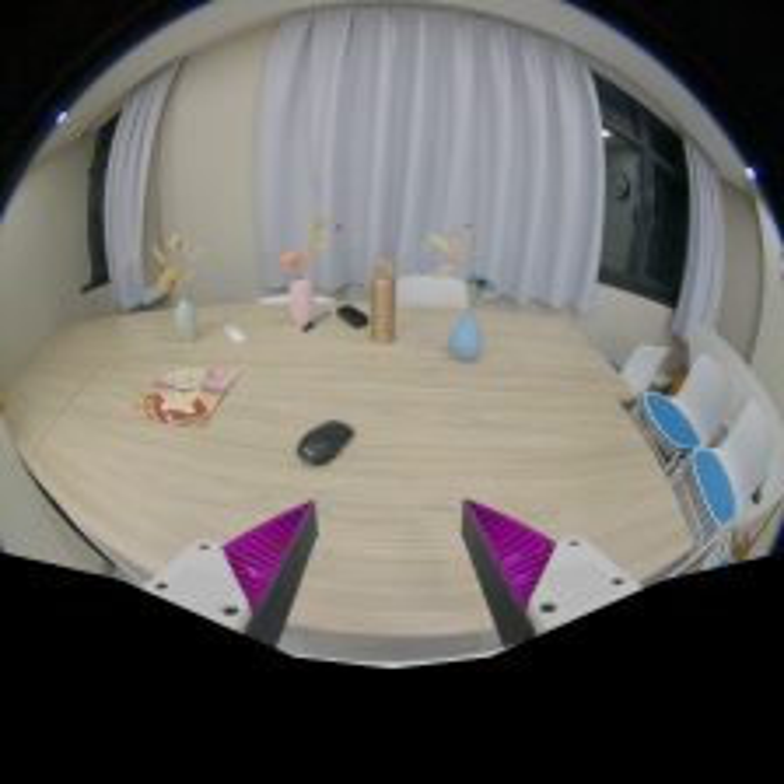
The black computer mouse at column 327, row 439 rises 3.2 centimetres from the work surface.
